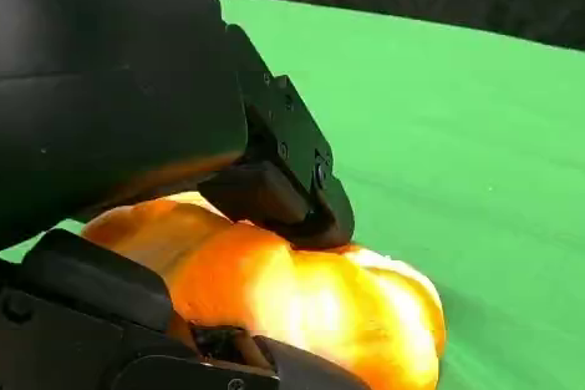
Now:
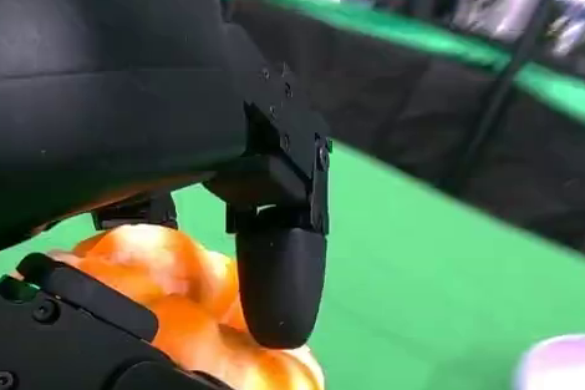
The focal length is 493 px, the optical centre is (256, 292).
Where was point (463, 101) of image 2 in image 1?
out of view
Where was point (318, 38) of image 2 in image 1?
out of view
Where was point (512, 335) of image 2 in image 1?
out of view
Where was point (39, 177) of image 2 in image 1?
on the gripper
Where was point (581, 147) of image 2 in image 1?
out of view
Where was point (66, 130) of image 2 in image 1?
on the gripper
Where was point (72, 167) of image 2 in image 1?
on the gripper
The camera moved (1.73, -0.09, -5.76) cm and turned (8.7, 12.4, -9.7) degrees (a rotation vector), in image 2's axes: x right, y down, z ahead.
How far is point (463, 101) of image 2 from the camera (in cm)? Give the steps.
In image 1: out of view, so can't triangulate
Estimated depth: about 81.0 cm
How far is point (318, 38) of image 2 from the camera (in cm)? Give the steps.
In image 1: out of view, so can't triangulate
Estimated depth: about 87.5 cm
